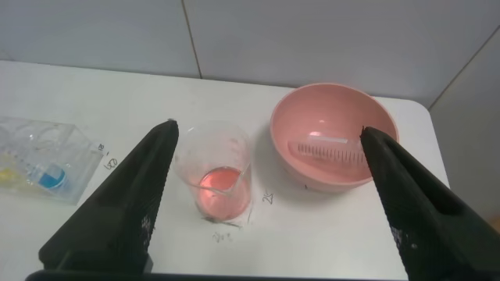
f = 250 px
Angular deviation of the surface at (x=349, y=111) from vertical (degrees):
33
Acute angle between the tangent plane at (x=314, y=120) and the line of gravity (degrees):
48
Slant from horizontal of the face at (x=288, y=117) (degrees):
61
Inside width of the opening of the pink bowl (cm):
14.2
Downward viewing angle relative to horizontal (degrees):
56
